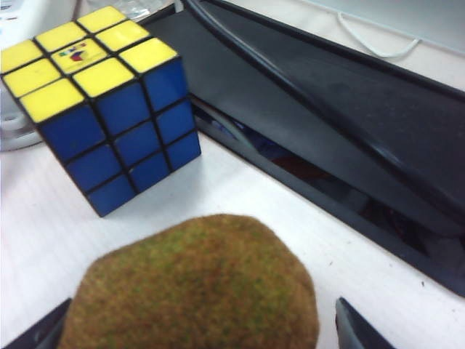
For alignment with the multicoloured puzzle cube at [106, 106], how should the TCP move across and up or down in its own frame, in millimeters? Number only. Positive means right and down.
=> (-38, -41)
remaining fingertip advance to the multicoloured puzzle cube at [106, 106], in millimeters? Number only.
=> 48
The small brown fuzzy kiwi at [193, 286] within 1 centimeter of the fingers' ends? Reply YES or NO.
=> NO
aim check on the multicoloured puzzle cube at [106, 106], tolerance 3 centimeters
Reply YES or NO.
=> NO
